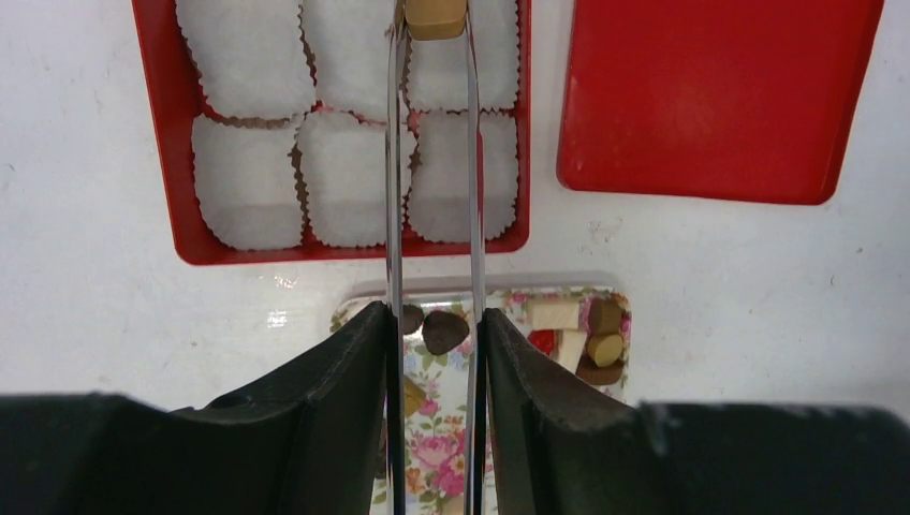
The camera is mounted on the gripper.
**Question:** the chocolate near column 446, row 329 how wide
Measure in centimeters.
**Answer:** 3

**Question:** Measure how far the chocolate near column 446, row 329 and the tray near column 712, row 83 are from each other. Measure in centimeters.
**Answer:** 24

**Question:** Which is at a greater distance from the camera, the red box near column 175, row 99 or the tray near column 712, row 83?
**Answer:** tray

